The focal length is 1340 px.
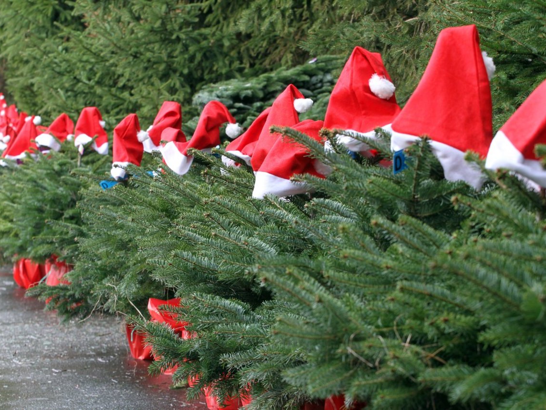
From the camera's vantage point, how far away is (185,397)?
8846mm

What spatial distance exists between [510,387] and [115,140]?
9550 mm

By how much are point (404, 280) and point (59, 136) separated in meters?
14.9

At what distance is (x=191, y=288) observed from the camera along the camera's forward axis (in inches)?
246

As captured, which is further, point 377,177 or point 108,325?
point 108,325

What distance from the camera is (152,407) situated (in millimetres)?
8542

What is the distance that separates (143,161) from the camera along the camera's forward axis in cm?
1565

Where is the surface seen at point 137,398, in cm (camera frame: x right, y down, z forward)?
(-90, 129, 894)

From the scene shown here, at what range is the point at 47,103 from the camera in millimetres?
22435

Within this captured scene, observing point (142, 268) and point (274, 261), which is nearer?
point (274, 261)

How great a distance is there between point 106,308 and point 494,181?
7165mm

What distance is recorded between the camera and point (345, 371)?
368 cm

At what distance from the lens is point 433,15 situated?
734 centimetres

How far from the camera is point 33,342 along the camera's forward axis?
12.0 m

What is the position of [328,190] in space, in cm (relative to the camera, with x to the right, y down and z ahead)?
(20, -5, 493)

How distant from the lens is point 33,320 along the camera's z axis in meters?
13.9

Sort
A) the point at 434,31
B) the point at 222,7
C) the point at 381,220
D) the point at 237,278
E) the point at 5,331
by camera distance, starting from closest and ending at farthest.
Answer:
1. the point at 381,220
2. the point at 237,278
3. the point at 434,31
4. the point at 5,331
5. the point at 222,7

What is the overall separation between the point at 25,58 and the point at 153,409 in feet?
57.1

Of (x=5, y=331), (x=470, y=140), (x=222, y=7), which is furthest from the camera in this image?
(x=222, y=7)

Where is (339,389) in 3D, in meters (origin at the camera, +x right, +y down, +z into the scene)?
(0.18, 0.50, 3.64)

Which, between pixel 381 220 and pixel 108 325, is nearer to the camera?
pixel 381 220

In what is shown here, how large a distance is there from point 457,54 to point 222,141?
27.1ft

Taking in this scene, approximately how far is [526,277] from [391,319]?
2.38 feet
